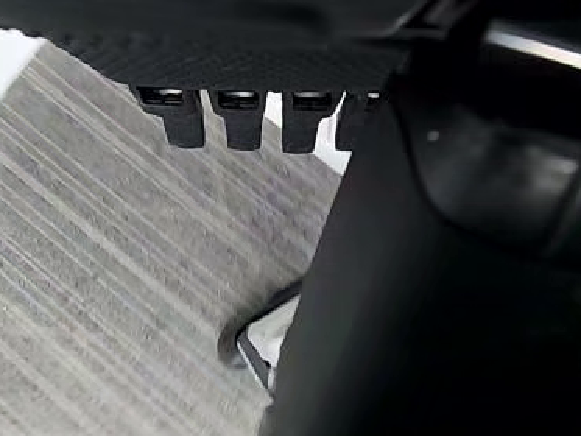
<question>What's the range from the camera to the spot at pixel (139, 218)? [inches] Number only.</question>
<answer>25.0</answer>
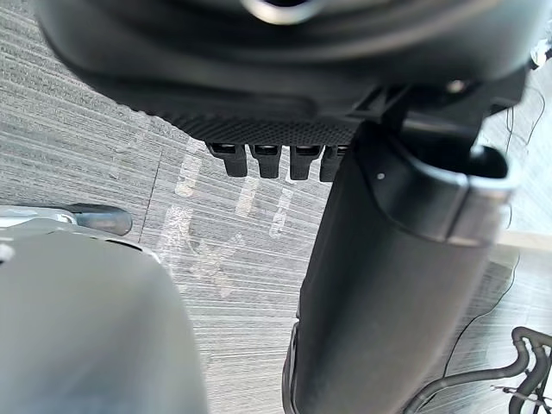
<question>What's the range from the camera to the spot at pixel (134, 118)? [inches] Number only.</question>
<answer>20.8</answer>
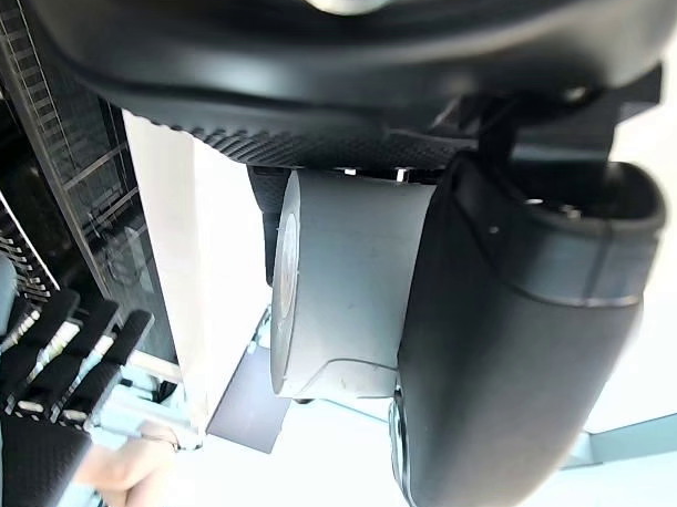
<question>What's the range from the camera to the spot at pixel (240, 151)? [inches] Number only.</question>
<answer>3.4</answer>
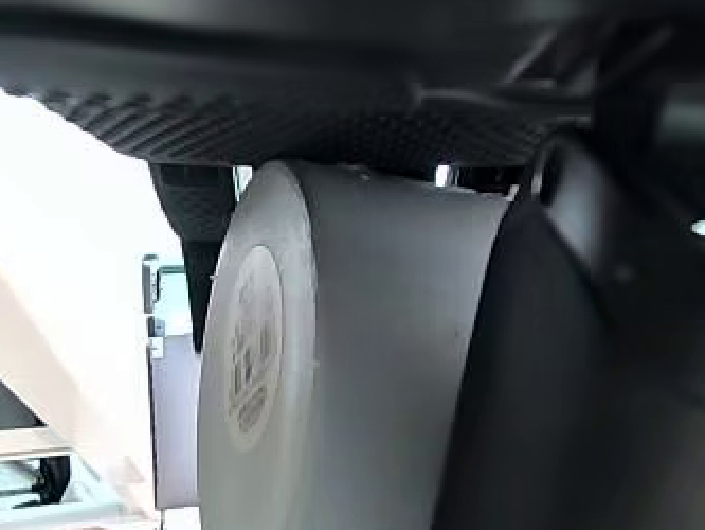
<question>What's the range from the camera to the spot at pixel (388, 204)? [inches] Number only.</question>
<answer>3.3</answer>
